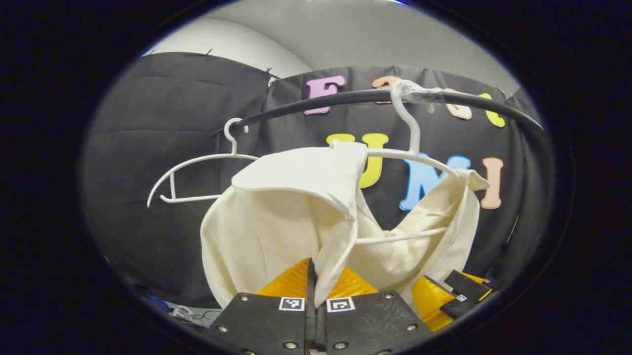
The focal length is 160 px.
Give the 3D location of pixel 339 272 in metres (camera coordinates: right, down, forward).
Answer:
(0.016, 0.072, 0.090)

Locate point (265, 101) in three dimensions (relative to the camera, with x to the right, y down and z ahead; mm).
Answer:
(-385, -692, 1044)

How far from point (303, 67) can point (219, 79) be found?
1.675m

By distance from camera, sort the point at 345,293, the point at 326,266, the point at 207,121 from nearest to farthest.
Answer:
the point at 345,293
the point at 326,266
the point at 207,121

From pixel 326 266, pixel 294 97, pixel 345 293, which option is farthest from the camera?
pixel 294 97

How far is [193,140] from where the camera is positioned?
2.156 ft

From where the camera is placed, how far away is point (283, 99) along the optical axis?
3.271 ft

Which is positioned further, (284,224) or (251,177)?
(284,224)

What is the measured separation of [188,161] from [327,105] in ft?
0.908

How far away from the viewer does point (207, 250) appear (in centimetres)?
11.1

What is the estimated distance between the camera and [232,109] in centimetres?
84.0

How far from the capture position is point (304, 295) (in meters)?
0.074

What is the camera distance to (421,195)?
586 millimetres

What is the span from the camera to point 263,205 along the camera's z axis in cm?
11.5

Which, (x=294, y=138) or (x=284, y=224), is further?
(x=294, y=138)

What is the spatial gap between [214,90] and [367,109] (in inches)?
38.08

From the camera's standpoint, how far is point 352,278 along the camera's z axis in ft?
0.301

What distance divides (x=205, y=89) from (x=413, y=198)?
4.443 feet

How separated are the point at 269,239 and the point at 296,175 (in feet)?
0.245

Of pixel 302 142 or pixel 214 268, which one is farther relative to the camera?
pixel 302 142

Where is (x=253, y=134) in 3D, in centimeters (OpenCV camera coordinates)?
(-42.1, -35.1, 96.6)

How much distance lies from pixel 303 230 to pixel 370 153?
0.091 m

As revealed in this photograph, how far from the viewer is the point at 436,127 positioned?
1.773ft
